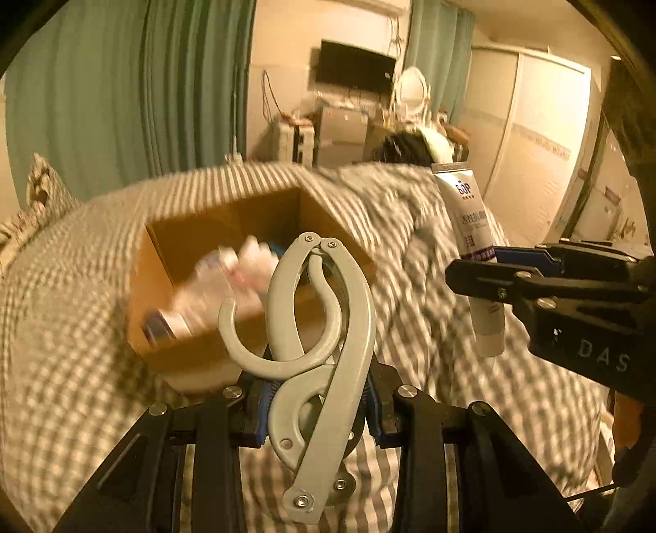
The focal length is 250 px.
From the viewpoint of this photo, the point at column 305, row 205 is 32.9cm away.
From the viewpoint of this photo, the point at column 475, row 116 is 190.4cm away.
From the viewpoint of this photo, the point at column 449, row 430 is 6.1cm away.
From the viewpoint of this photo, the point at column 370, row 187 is 57.6cm away.
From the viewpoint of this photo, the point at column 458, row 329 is 26.3cm away.
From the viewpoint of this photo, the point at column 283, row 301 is 10.8cm away.
